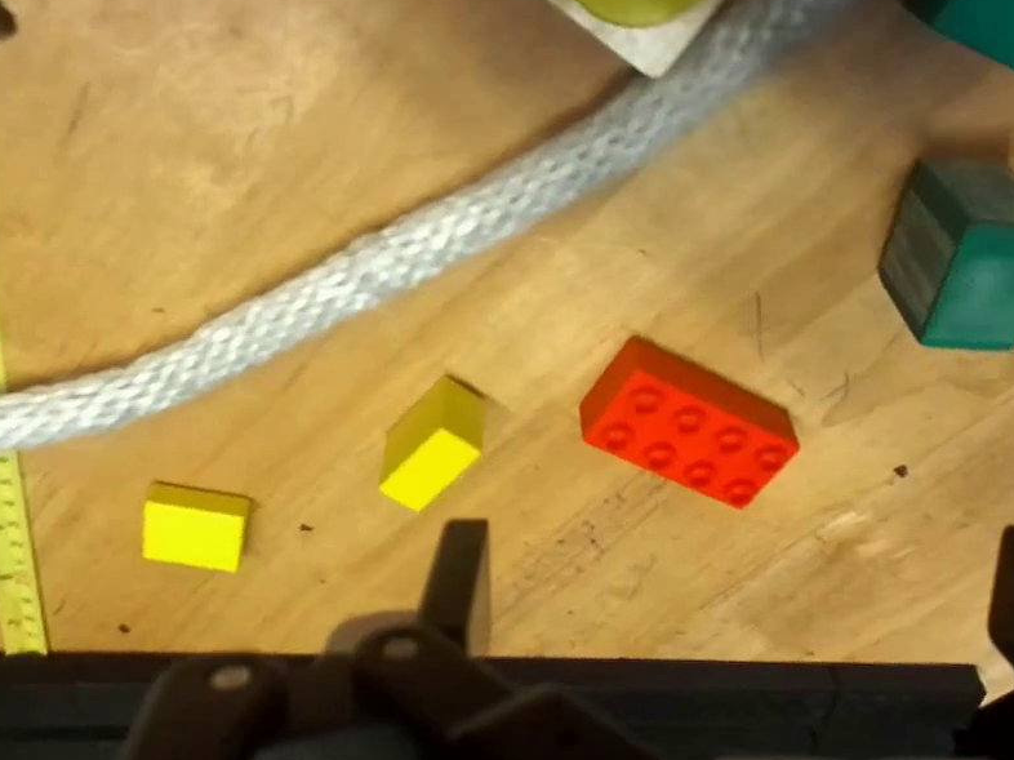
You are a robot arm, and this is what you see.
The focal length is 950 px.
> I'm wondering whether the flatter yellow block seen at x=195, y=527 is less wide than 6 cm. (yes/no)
yes
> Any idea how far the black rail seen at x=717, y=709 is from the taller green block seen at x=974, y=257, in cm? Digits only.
22.8
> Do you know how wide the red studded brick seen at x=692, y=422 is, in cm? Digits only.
3.7
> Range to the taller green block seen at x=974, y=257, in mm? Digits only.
238
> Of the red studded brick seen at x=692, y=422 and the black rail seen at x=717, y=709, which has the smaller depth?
red studded brick
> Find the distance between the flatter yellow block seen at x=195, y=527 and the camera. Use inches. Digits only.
12.7
